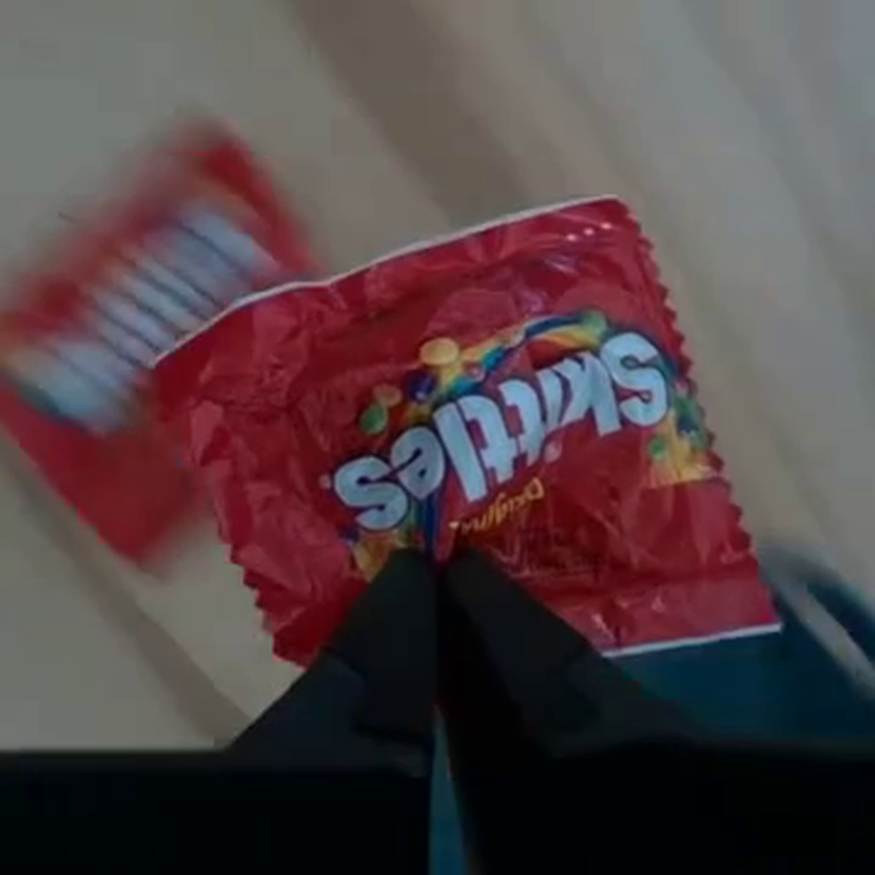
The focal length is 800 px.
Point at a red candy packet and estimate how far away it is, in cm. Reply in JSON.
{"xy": [436, 402], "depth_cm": 10.8}
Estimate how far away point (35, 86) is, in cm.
17.1
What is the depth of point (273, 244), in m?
0.185
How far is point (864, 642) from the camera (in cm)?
23.3
